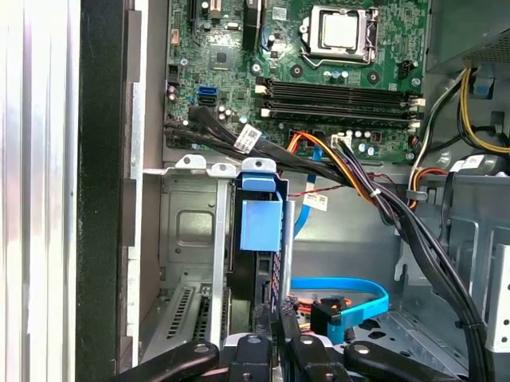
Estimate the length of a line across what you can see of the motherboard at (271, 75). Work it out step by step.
Actual size ≈ 24.0 cm
Opposite edges: (167, 72), (420, 81)
Apparent size = √((420 − 167)² + (81 − 72)²) = 253 px
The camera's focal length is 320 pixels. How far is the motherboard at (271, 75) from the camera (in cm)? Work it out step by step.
Distance from the camera = focal length × actual size / apparent size = 320 × 24.0 / 253 = 30.4 cm
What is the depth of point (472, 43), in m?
0.26
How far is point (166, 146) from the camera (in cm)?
29.3
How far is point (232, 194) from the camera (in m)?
0.17
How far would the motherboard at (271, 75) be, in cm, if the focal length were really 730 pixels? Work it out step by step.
Distance from the camera = focal length × actual size / apparent size = 730 × 24.0 / 253 = 69.2 cm
